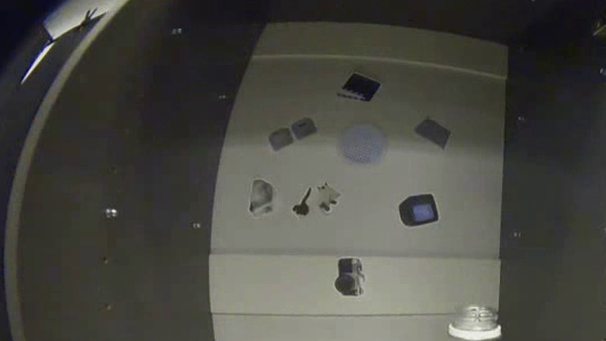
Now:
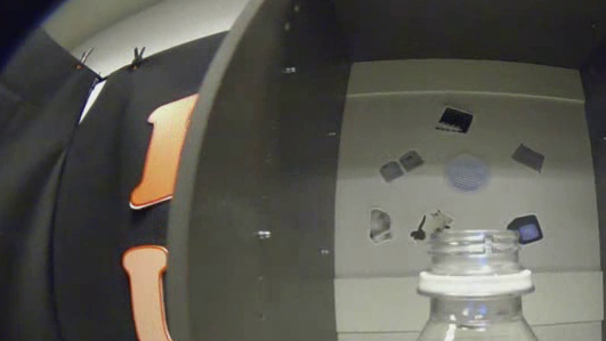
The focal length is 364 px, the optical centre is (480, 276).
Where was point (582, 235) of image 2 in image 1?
[481, 220]
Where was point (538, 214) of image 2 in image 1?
[434, 194]
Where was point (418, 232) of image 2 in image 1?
[301, 206]
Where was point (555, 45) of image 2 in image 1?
[486, 16]
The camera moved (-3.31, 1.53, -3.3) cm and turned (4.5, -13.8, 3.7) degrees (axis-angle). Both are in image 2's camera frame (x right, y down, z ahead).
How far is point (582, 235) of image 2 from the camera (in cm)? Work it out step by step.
In image 1: (481, 220)
Lens distortion: too large to triangulate
Depth by eye ≈ 45.9 cm
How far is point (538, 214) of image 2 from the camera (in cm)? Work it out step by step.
In image 1: (434, 194)
Lens distortion: too large to triangulate
Depth by eye ≈ 45.5 cm
